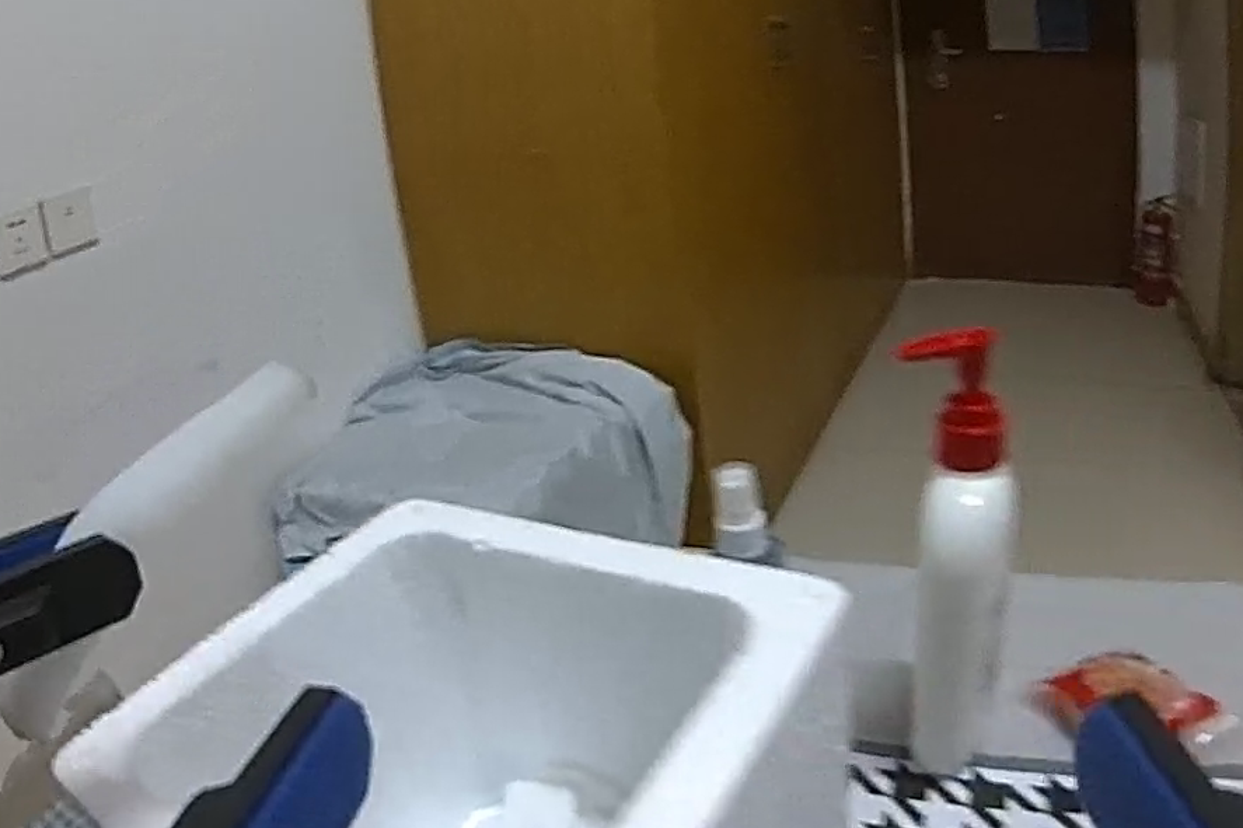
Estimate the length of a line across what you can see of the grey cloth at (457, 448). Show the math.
Actual span ≈ 65.5 cm
Endpoints: (310, 458), (689, 434)
Span in pixels = √((689 − 310)² + (458 − 434)²) = 380 px
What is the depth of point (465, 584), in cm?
29.6
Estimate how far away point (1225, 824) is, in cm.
7.4
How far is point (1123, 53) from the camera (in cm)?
303.1
